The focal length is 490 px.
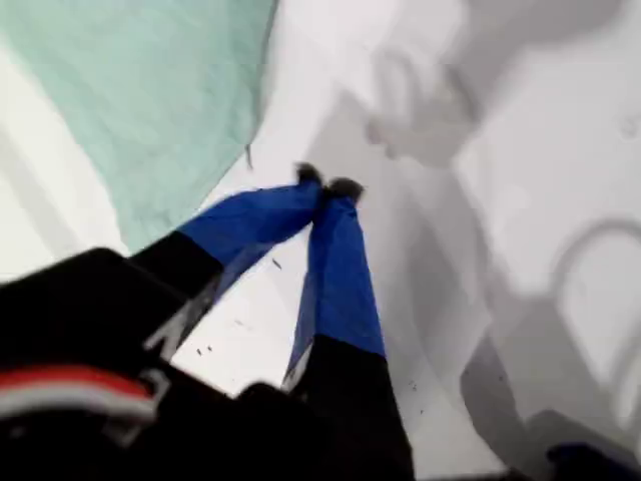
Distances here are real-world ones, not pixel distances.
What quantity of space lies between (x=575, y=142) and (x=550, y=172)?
1.1 cm

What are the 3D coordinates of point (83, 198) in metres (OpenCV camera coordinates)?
(-0.174, -0.031, 0.367)

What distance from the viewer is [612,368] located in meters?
0.150

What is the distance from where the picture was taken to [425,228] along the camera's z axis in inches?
6.97

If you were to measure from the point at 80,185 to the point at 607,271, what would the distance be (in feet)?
1.127

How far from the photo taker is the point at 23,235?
456 millimetres

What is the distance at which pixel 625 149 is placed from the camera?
0.445 feet

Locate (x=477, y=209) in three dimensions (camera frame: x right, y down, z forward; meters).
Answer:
(0.053, -0.010, 0.164)

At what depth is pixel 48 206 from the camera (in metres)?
0.411

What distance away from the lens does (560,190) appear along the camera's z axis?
0.485 feet

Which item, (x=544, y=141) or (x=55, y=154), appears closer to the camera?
(x=544, y=141)

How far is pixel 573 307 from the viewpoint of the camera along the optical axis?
6.01 inches

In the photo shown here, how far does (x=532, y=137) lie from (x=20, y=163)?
421 mm

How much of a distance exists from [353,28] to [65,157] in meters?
0.276

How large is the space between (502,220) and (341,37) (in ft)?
0.293

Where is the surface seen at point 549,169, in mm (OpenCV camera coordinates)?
(69, -21, 148)

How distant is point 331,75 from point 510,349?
0.119m

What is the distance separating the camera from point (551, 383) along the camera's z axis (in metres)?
0.162

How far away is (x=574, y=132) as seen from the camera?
0.466ft

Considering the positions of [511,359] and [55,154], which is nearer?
[511,359]
